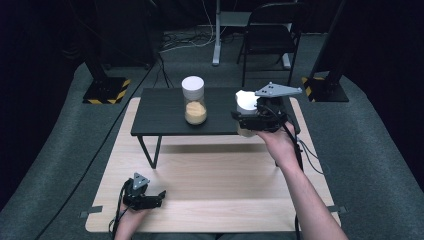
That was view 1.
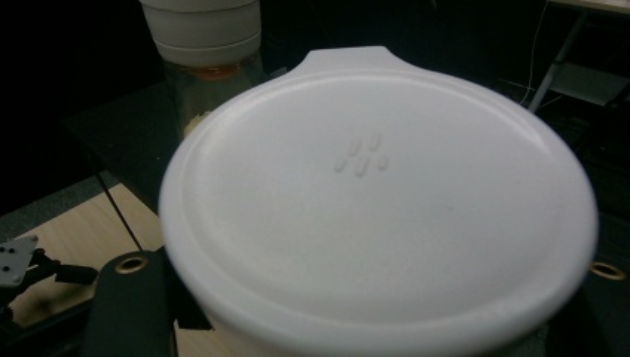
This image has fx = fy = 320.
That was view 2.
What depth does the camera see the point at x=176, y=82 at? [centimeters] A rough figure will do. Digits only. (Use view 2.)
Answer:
16
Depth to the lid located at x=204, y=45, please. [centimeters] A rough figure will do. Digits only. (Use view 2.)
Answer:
14
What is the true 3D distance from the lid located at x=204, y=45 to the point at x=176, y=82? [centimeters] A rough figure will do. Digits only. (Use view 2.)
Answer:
3
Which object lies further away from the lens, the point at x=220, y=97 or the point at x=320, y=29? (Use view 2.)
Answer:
point at x=320, y=29
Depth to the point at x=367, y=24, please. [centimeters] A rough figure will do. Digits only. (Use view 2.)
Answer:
175
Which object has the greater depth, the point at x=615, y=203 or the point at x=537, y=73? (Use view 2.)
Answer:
point at x=537, y=73
